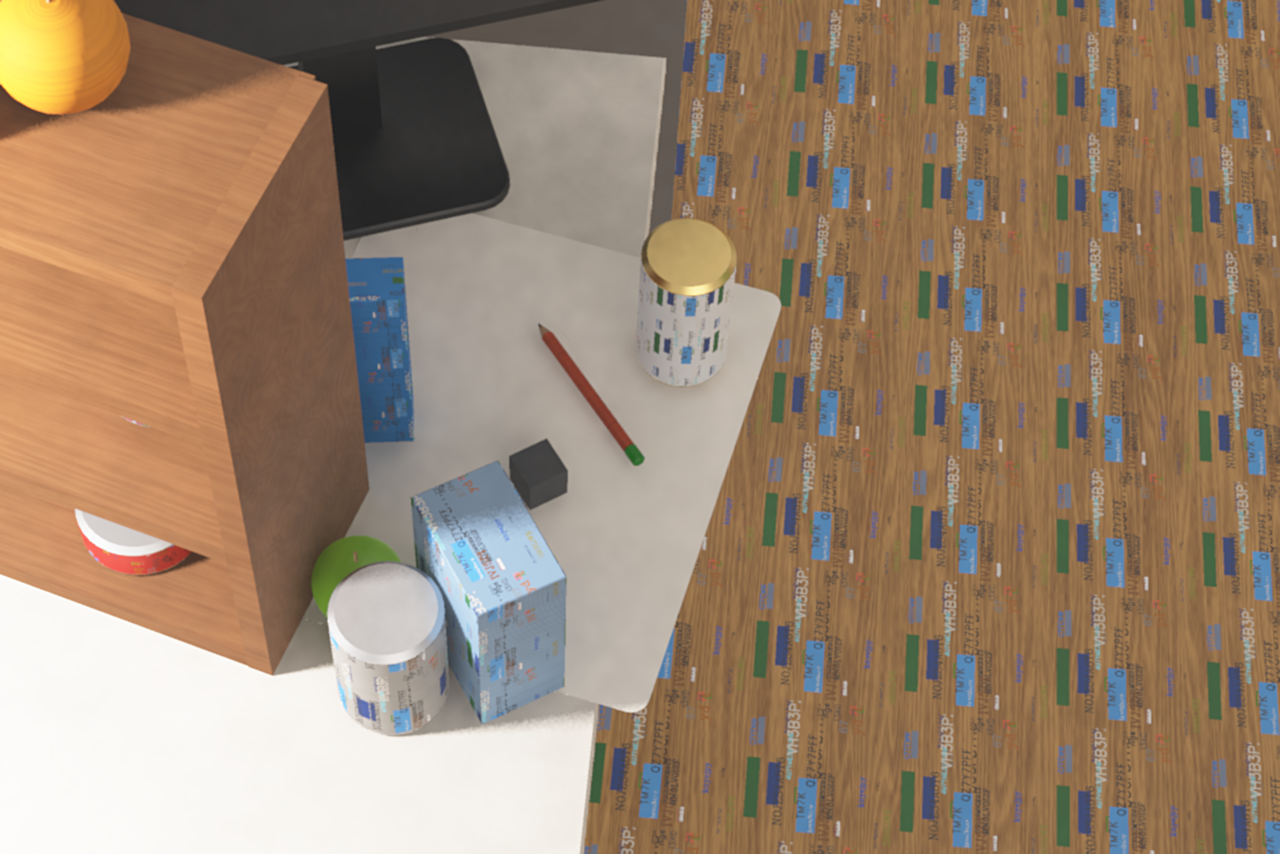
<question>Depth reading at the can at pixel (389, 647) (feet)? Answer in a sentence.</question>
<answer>As far as I can tell, the can at pixel (389, 647) is 5.4 feet from the camera.</answer>
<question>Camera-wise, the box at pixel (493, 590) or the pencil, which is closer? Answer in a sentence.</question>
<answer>Between the box at pixel (493, 590) and the pencil, the one more in the foreground is the box.</answer>
